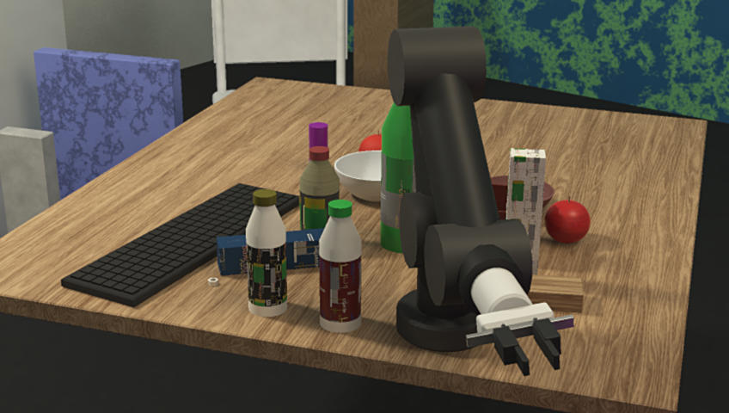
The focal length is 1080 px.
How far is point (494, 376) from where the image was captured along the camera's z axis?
130.4cm

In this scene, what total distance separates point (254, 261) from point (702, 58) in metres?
3.690

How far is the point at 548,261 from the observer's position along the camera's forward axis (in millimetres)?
1610

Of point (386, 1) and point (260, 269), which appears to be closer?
point (260, 269)

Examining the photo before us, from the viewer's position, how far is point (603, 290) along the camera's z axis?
152.1cm

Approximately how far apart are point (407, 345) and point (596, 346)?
23.9cm

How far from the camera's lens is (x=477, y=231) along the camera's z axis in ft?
4.063

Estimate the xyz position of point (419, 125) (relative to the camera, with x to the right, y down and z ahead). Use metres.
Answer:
(0.067, -0.100, 1.327)

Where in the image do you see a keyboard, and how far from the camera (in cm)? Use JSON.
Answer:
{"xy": [171, 249], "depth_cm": 159.9}

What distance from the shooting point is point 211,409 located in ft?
8.429

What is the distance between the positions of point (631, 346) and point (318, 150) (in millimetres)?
533

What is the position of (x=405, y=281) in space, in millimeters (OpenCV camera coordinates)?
(58, 107, 1542)

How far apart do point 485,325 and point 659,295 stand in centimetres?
49.0

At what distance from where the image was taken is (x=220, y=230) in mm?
1665

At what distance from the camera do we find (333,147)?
208.3 centimetres

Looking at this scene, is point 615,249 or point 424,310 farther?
point 615,249

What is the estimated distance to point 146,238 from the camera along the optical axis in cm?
163.3

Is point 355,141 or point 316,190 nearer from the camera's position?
point 316,190
